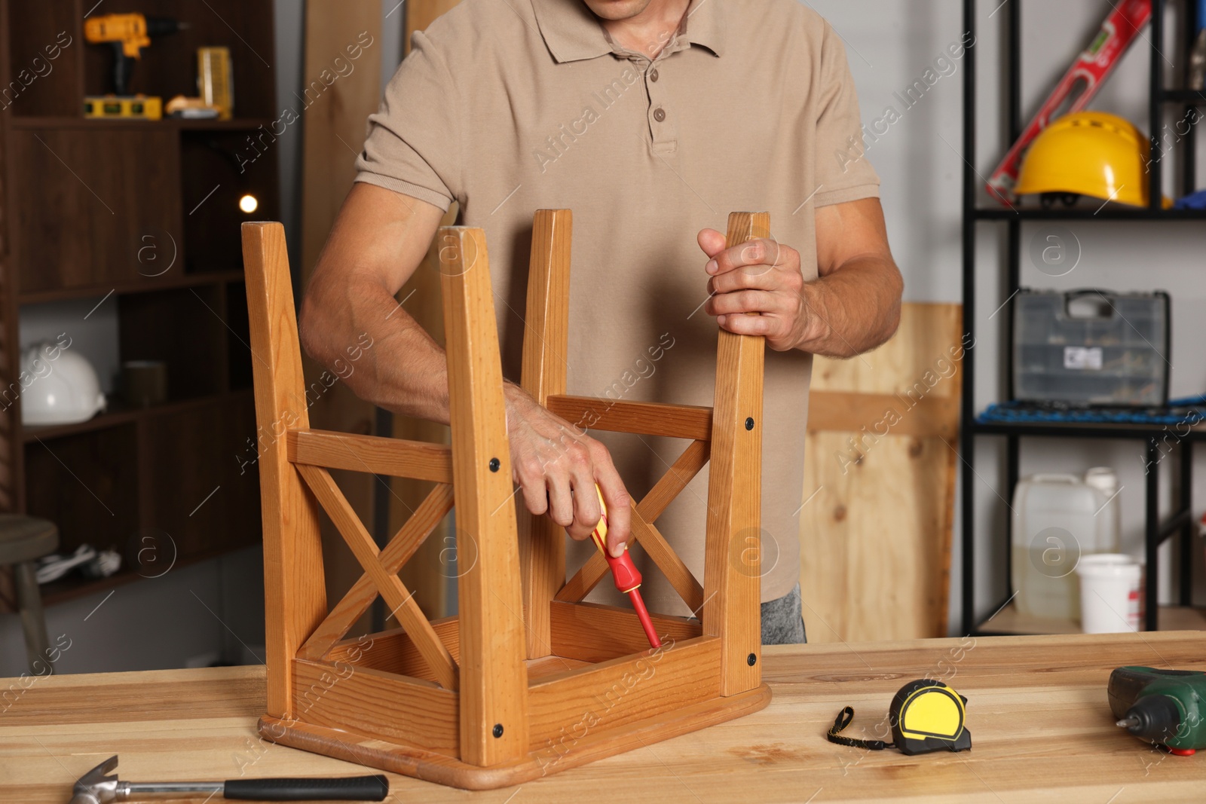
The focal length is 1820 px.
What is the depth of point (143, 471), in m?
4.05
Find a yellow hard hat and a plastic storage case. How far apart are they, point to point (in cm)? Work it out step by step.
Yellow hard hat: at (1089, 159), depth ≈ 337.8 cm
Plastic storage case: at (1091, 347), depth ≈ 364.6 cm
Difference in the image plane ≈ 35.0 cm
Depth difference = 364.6 − 337.8 = 26.8 cm
Distance = √(difference in the image plane² + depth difference²) = √(35.0² + 26.8²) = 44.1 cm
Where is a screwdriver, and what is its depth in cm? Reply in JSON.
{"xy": [624, 574], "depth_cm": 176.6}
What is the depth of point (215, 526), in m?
4.33
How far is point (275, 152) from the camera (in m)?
4.32
